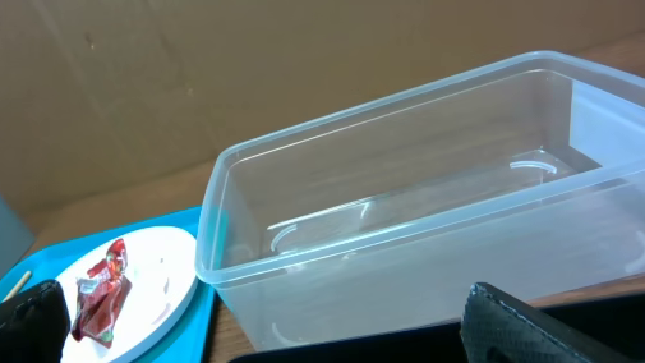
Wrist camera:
| L/R offset from the jaws to the white plate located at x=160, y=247 | 11.4 centimetres left. |
| remaining stroke from the fingertips to the white plate | 29.4 centimetres. |
